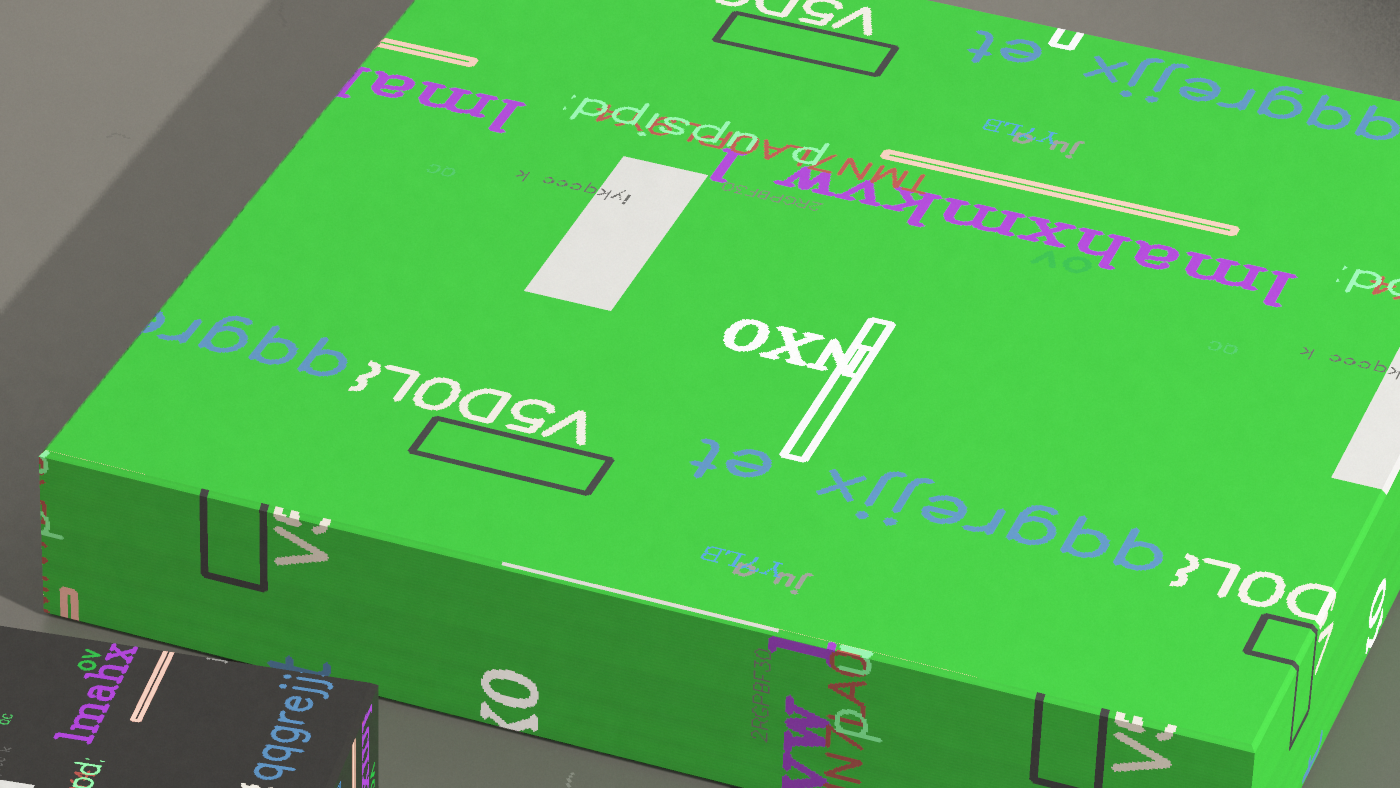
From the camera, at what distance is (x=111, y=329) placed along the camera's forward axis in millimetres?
1061

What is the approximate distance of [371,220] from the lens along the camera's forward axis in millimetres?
1034

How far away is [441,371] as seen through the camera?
3.277 ft

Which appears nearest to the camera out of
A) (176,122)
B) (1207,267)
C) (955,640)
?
(955,640)

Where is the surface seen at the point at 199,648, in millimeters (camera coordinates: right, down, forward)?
(-76, 38, 987)

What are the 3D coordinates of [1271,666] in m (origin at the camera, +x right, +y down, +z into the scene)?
(0.082, 0.039, 0.942)

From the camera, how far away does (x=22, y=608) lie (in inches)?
39.22

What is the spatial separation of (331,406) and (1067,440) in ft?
0.366

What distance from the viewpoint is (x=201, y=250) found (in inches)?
42.56

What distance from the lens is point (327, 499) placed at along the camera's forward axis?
970 mm

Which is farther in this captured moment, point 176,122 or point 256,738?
point 176,122

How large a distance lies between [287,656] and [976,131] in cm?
15.7

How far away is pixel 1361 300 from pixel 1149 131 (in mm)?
58

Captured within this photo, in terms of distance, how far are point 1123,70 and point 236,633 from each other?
19.2 centimetres

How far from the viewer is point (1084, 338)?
1.012 m

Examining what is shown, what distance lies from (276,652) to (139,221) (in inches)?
5.09

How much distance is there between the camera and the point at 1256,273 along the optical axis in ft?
3.375

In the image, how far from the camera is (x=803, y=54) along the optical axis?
1.080 meters

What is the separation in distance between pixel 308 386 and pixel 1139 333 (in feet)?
0.424

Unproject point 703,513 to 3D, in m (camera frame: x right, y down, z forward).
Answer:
(0.001, 0.018, 0.970)

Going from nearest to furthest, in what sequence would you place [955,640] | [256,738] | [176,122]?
[256,738], [955,640], [176,122]

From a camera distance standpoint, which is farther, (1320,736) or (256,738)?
(1320,736)
